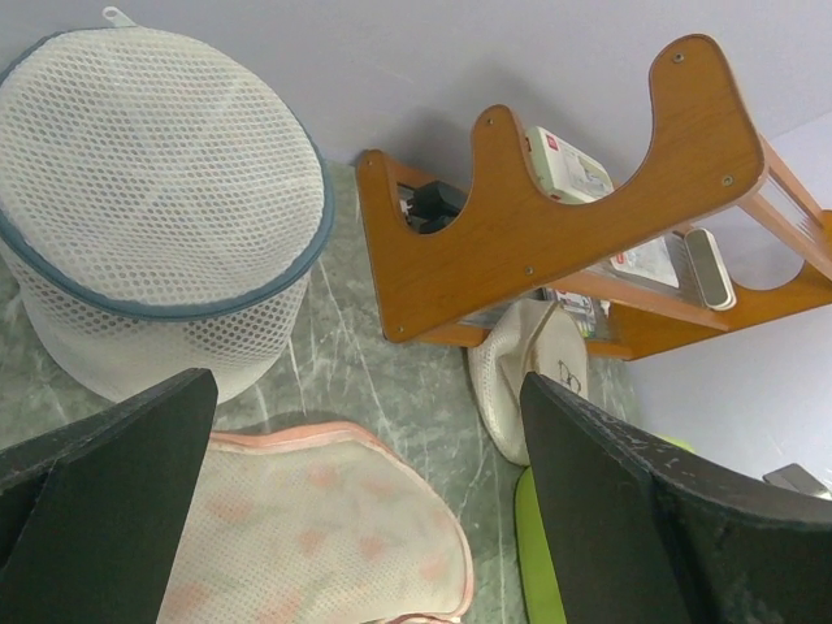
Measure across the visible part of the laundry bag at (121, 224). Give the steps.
True size ≈ 15.5 cm
Edge pixels: (15, 276), (307, 136)
Size in the image = √((307 - 15)² + (276 - 136)²) = 324 px
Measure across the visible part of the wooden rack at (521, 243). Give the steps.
True size ≈ 37.5 cm
Edge pixels: (374, 281), (782, 163)
Size in the image = √((782 - 374)² + (281 - 163)²) = 425 px
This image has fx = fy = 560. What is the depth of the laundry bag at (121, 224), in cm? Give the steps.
Distance = focal length × true size / size in the image = 560 × 15.5 / 324 = 26.8 cm
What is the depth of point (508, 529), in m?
0.530
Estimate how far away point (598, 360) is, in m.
0.783
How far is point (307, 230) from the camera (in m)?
0.280
